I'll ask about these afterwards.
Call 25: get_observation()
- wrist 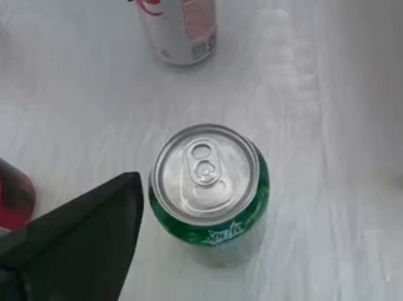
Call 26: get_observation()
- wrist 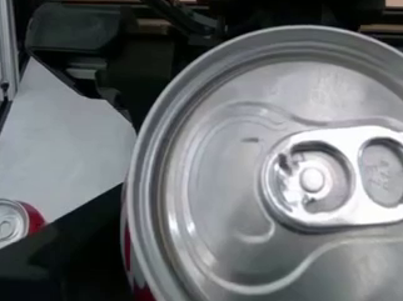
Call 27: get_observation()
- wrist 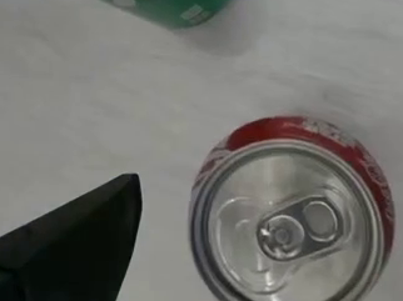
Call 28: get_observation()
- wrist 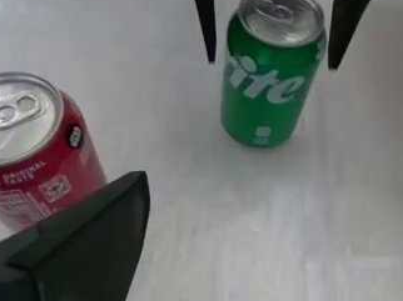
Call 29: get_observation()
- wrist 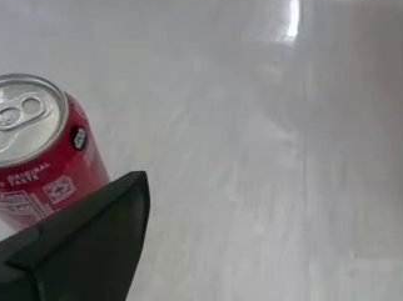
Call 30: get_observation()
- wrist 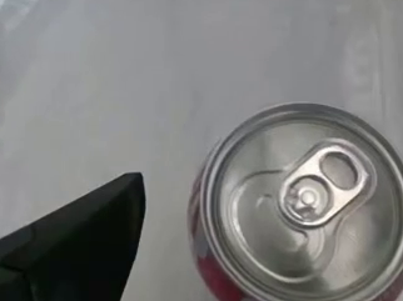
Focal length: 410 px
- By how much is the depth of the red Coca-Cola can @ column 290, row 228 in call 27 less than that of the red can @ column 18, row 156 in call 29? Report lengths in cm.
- 6.4cm
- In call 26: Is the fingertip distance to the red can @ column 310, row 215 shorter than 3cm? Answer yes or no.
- no
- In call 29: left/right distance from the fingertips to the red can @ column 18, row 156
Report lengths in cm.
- left: 11.5cm
